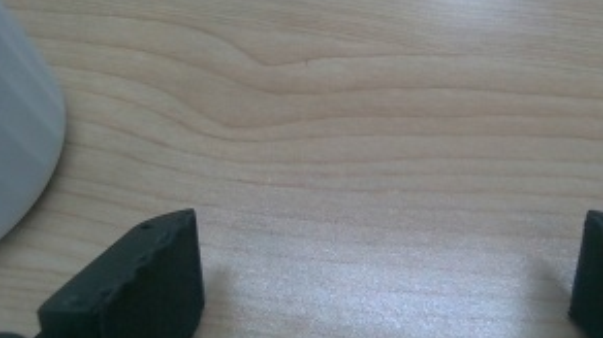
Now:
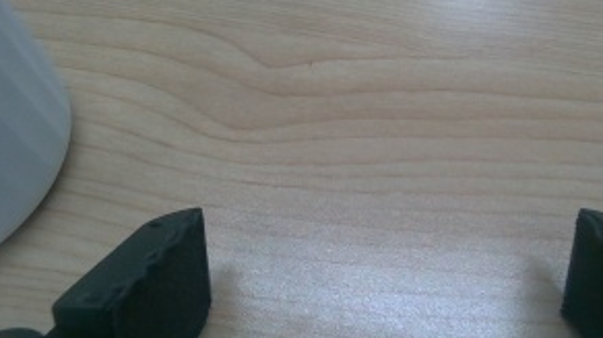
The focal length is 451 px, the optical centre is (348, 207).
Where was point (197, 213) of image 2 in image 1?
[189, 215]
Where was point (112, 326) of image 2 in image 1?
[105, 328]
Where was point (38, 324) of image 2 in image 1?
[28, 327]
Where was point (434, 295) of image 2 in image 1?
[432, 294]
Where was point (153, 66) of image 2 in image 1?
[149, 65]
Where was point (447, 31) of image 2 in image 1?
[444, 28]
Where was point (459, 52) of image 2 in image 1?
[456, 49]
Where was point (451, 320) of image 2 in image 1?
[449, 319]
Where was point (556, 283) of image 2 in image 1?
[556, 282]
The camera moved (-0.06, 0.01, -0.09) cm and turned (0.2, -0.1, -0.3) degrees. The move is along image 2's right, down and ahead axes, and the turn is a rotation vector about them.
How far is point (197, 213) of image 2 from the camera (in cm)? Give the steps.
In image 1: (189, 215)
Lens distortion: small
Corrected for the turn = (189, 215) rotated by (-0.2, 0.1, 0.3) degrees = (190, 216)
Parallax in x = 190 - 197 = -7 px, too small to triangulate
Estimated depth ~ 8.7 cm
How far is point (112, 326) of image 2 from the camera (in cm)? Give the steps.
In image 1: (105, 328)
Lens distortion: small
Corrected for the turn = (105, 328) rotated by (-0.2, 0.1, 0.3) degrees = (105, 328)
Parallax in x = 105 - 112 = -7 px, too small to triangulate
Estimated depth ~ 6.0 cm
